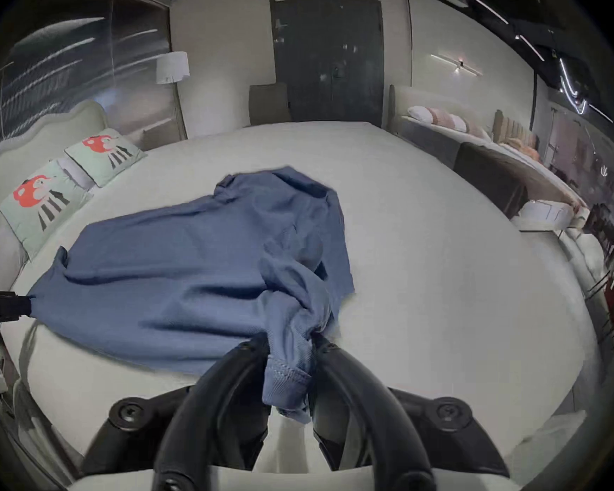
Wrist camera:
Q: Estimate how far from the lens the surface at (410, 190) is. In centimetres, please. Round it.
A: 37 centimetres
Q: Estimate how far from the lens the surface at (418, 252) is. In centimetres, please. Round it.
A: 24 centimetres
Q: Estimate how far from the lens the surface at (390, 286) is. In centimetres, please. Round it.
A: 20 centimetres
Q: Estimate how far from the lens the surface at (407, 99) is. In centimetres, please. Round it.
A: 199 centimetres
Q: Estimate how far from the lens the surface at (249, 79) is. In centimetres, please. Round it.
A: 190 centimetres
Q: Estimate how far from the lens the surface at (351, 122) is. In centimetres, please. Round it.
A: 108 centimetres
